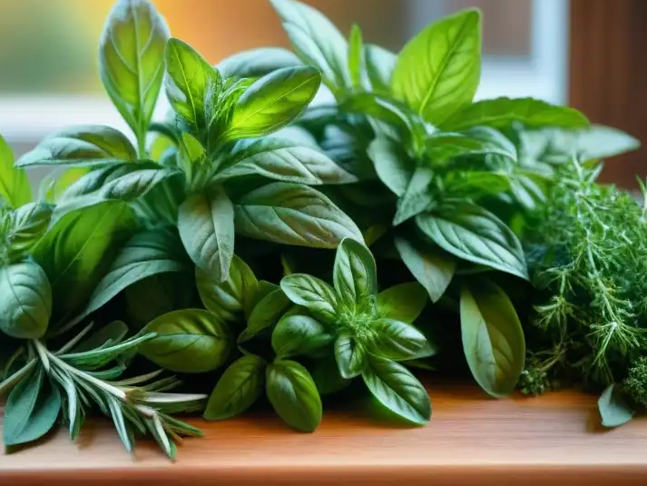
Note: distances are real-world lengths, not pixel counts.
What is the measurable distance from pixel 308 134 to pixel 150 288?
14 centimetres

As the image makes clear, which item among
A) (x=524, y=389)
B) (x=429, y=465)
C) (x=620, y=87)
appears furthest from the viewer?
(x=620, y=87)

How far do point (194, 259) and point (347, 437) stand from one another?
13 cm

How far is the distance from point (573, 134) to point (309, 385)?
1.00 feet

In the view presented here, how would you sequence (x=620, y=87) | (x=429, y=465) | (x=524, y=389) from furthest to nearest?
1. (x=620, y=87)
2. (x=524, y=389)
3. (x=429, y=465)

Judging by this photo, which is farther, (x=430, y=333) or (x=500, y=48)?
(x=500, y=48)

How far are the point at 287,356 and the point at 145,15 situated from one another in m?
0.23

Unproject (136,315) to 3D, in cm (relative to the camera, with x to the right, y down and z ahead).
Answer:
(-11, 4, 54)

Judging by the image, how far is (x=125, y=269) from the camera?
1.74ft

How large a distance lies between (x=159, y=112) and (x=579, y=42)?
446 mm

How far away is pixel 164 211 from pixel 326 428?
0.17 meters

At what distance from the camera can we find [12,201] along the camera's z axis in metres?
0.59

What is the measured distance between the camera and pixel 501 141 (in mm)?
583

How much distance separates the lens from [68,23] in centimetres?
98

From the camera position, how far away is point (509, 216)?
24.7 inches

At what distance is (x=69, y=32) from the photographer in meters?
0.98

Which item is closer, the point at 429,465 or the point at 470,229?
the point at 429,465

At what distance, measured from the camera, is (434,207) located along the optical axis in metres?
0.57

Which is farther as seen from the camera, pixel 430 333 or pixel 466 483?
pixel 430 333

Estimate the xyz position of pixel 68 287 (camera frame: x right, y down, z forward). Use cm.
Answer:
(-15, 3, 54)

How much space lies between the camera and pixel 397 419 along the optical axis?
519 mm

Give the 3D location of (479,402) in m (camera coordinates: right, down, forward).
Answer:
(0.09, 0.09, 0.54)

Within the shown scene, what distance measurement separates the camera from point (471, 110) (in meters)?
0.60
